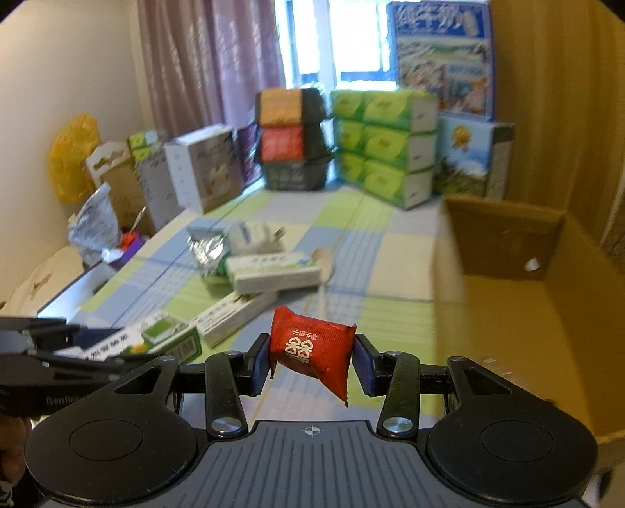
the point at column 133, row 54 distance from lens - 139.4 centimeters
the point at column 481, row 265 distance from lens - 39.6 centimeters
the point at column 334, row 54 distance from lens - 138.1 centimeters
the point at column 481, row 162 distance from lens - 49.6 centimeters
